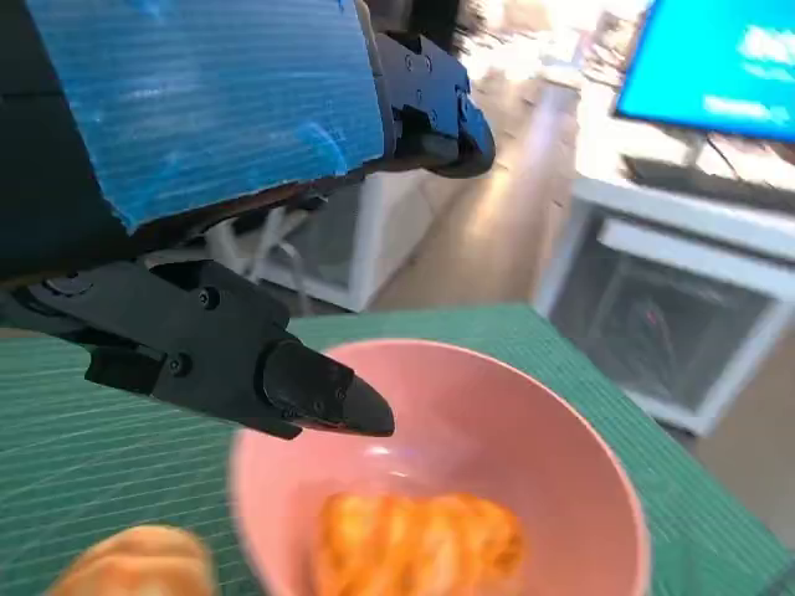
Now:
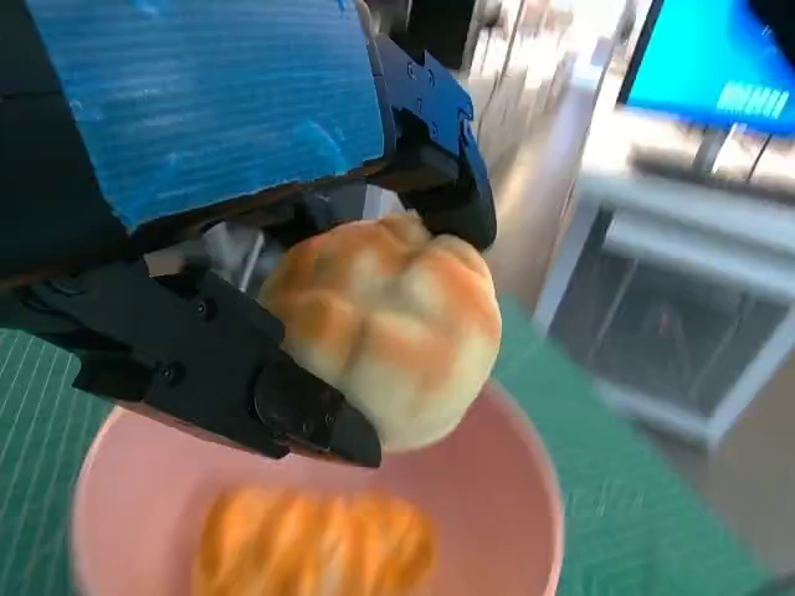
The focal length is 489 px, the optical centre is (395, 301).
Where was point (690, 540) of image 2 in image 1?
[721, 526]
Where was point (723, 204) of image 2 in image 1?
[709, 209]
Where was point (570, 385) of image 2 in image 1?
[596, 387]
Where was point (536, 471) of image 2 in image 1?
[607, 468]
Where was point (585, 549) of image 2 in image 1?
hidden
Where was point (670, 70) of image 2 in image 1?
[656, 82]
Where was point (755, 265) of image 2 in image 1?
[740, 266]
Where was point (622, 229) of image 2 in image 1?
[615, 234]
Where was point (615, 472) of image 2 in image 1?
[647, 466]
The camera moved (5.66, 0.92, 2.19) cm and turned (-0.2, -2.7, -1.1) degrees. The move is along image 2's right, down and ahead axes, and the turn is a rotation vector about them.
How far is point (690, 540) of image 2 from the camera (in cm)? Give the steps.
In image 1: (721, 526)
Lens distortion: small
With the camera's turn undone = (721, 526) rotated by (0.2, 2.7, 1.1) degrees = (750, 538)
Disparity in x = 750 − 690 = 60 px
Pixels from centre = 750 − 395 = 355 px
Depth = (focal length × move right − pixels from centre × move ahead) ÷ disparity = (489 × 5.66 − 355 × 2.19) ÷ 60 = (2767.74 − 777.45) ÷ 60 = 1990.29 ÷ 60 = 33.2 cm
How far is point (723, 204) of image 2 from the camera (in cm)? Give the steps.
In image 1: (709, 209)
Lens distortion: small
With the camera's turn undone = (709, 209) rotated by (0.2, 2.7, 1.1) degrees = (745, 211)
Disparity in x = 745 − 723 = 22 px
Pixels from centre = 745 − 395 = 350 px
Depth = (focal length × move right − pixels from centre × move ahead) ÷ disparity = (489 × 5.66 − 350 × 2.19) ÷ 22 = (2767.74 − 766.5) ÷ 22 = 2001.24 ÷ 22 = 91.0 cm
